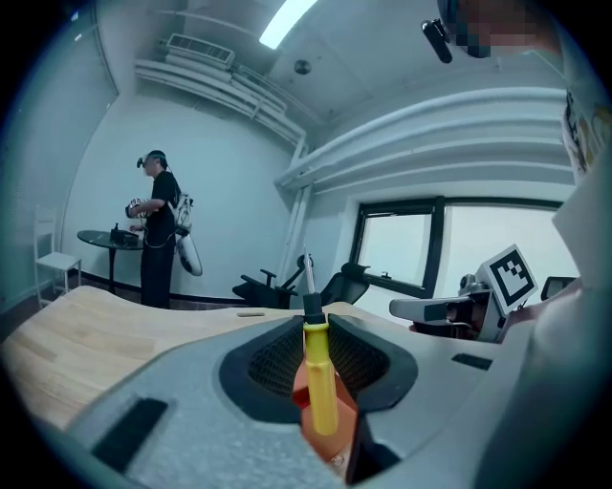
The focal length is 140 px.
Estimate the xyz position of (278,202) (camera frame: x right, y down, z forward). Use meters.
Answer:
(-0.491, -0.663, 2.213)

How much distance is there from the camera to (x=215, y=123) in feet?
4.792

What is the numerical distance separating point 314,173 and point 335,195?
1.283 feet

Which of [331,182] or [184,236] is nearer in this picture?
[184,236]

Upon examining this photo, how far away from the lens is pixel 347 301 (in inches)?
43.25

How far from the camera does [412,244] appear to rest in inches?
49.19

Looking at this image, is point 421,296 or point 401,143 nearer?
point 401,143

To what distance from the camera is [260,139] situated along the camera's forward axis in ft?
6.260

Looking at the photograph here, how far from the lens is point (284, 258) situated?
1947 mm

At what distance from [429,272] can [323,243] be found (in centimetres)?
116.0

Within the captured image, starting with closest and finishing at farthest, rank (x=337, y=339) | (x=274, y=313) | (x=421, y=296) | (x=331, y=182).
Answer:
(x=337, y=339) → (x=274, y=313) → (x=421, y=296) → (x=331, y=182)

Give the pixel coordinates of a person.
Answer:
[158, 229]

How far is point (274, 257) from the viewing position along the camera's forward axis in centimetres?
222.7

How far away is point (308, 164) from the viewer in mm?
1504

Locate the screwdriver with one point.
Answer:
(318, 382)

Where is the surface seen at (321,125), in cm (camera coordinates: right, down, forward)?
(19.2, -191.9, 193.4)

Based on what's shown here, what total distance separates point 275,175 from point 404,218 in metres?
1.904

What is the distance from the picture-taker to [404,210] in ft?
4.335

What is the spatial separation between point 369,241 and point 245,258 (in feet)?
5.451
